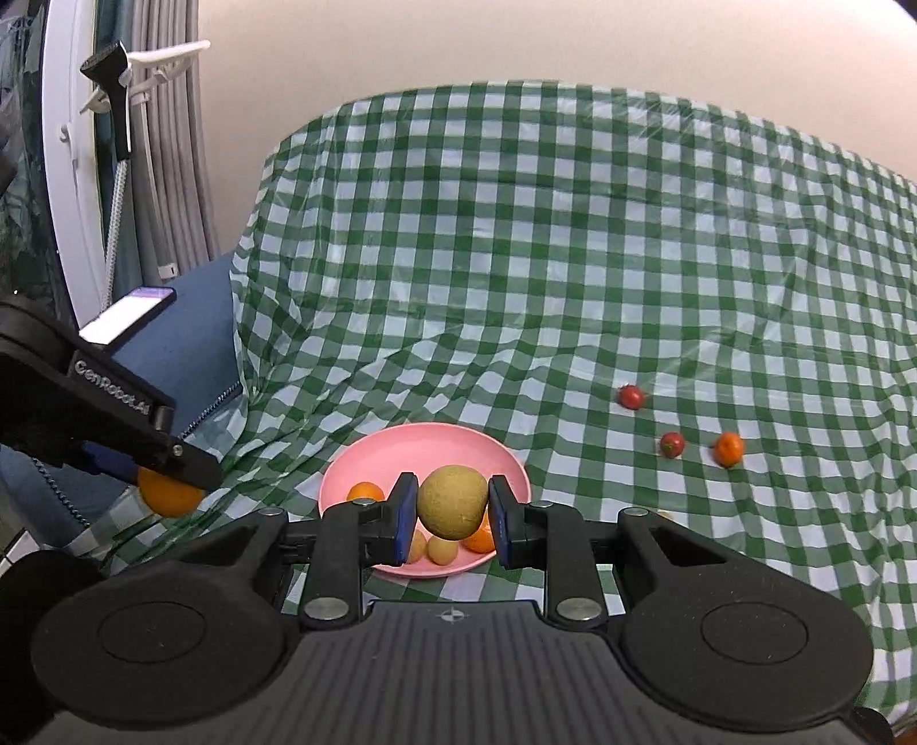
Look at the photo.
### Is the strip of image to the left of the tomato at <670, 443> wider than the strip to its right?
yes

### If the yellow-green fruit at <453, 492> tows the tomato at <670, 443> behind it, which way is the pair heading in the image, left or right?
left

